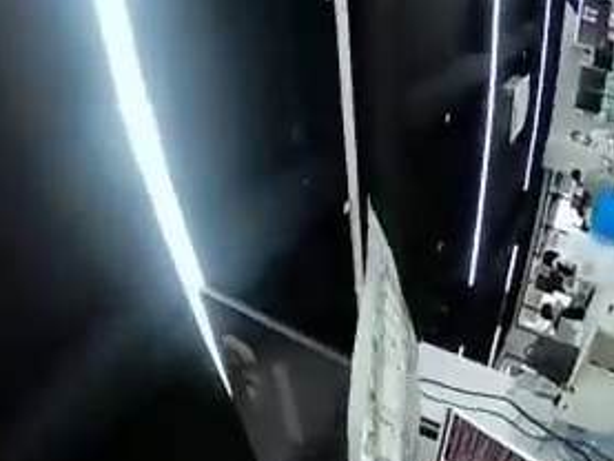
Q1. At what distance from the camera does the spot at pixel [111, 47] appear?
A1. 151.9 centimetres or so.

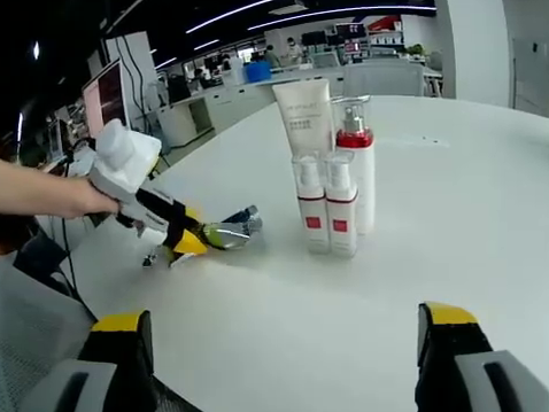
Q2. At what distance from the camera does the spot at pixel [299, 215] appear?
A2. 35.1 centimetres or so.

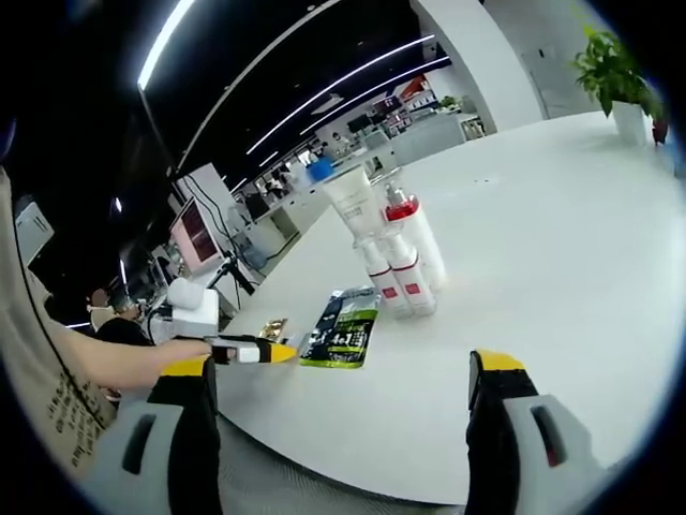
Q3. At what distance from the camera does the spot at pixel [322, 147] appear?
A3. 506.6 centimetres or so.

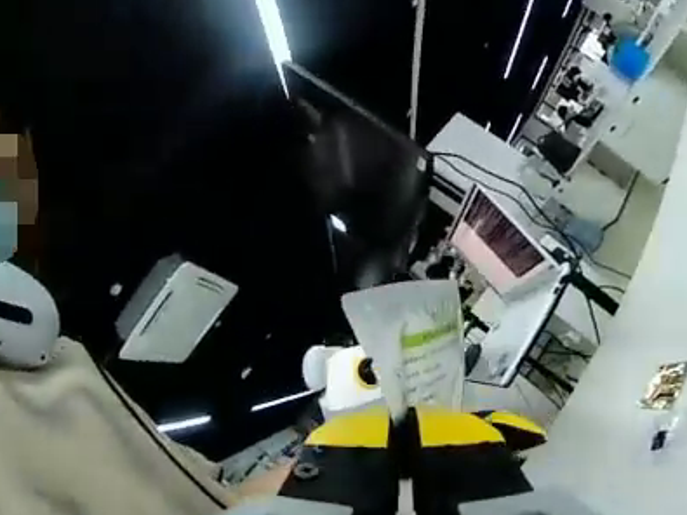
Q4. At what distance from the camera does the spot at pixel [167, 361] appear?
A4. 290.3 centimetres or so.

